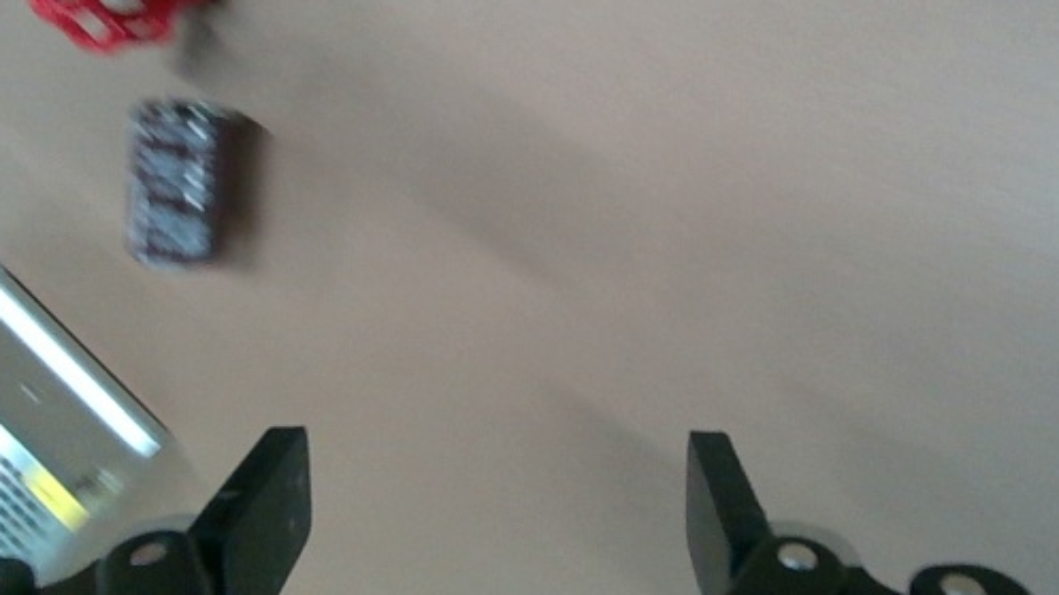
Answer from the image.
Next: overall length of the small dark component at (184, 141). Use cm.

5.0

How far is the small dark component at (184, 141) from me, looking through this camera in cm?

24.2

